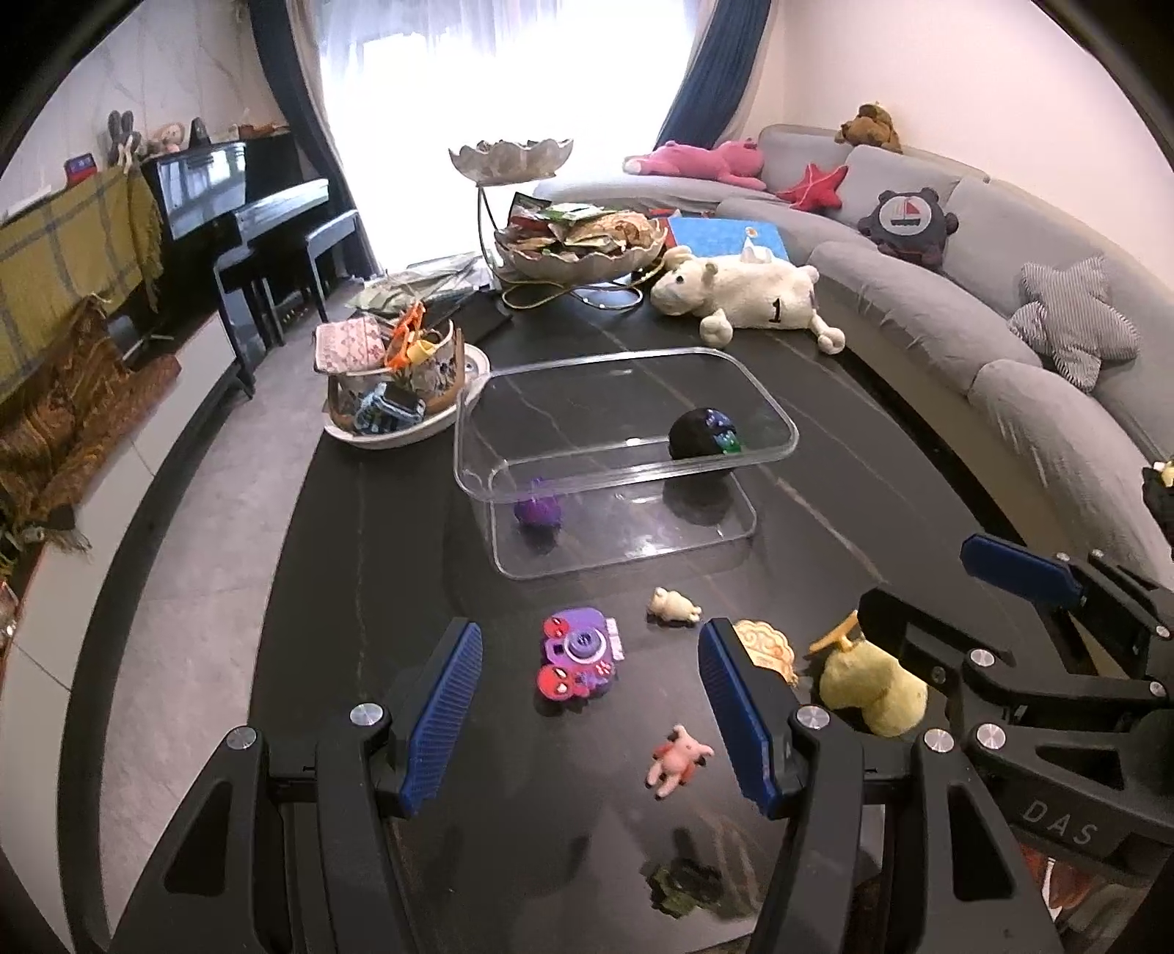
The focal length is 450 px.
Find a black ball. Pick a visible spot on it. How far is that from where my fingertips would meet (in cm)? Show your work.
Where the fingertips would meet: pixel (587, 627), depth ≈ 13.1 cm
Black ball: pixel (701, 434), depth ≈ 35.1 cm
Ahead = object depth - fingertip depth = 35.1 - 13.1 = 22.0 cm
Right of the fingertips ≈ 9.1 cm
Down from the fingertips ≈ -9.5 cm
Total distance = √(ahead² + right² + down²) = √(22.0² + 9.1² + (-9.5)²) = 25.6 cm
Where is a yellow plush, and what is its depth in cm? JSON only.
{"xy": [874, 683], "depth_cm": 21.9}
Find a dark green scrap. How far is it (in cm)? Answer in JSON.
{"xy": [683, 885], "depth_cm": 16.5}
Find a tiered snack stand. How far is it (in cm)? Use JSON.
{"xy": [573, 243], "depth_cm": 57.3}
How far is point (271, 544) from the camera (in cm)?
88.9
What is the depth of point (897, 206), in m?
1.081
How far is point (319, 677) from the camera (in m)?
0.274
